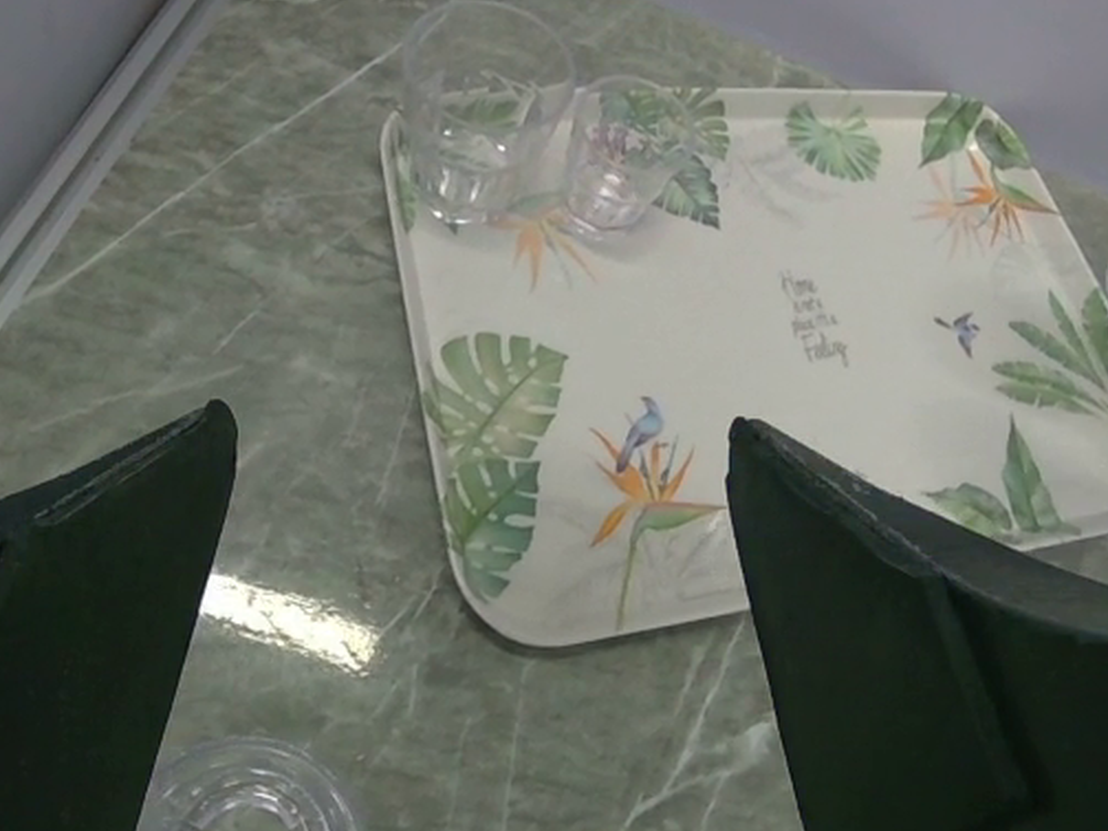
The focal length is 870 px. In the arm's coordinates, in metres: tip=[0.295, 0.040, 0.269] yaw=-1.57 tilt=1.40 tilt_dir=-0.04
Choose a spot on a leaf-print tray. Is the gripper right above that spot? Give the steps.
Leaf-print tray: at (860, 276)
Spot straight below the gripper: (351, 659)
Error right in the image ≈ 0.280 m
Error up in the image ≈ 0.230 m
Image right, in the arm's axes = (cos(yaw), sin(yaw)) = (cos(-1.57), sin(-1.57)) = (0.001, -1.000)
Image up, in the arm's axes = (-sin(yaw), cos(yaw)) = (1.000, 0.001)
Move = error right × image right + error up × image up = 0.280 × (0.001, -1.000) + 0.230 × (1.000, 0.001) = (0.230, -0.280) m
Goal = tip + move = (0.295, 0.040) + (0.230, -0.280) = (0.525, -0.240) m
Length of the move = √(0.230² + (-0.280)²) = 0.362 m
Lined up (within 0.02 m)? 0.362 ≥ 0.02, so no
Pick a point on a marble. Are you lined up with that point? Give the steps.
Marble: at (223, 270)
Spot straight below the gripper: (351, 659)
Error right in the image ≈ -0.082 m
Error up in the image ≈ 0.181 m
Image right, in the arm's axes = (cos(yaw), sin(yaw)) = (cos(-1.57), sin(-1.57)) = (0.001, -1.000)
Image up, in the arm's axes = (-sin(yaw), cos(yaw)) = (1.000, 0.001)
Move = error right × image right + error up × image up = -0.082 × (0.001, -1.000) + 0.181 × (1.000, 0.001) = (0.181, 0.082) m
Goal = tip + move = (0.295, 0.040) + (0.181, 0.082) = (0.476, 0.122) m
Length of the move = √(0.181² + 0.082²) = 0.199 m
Lined up (within 0.02 m)? 0.199 ≥ 0.02, so no
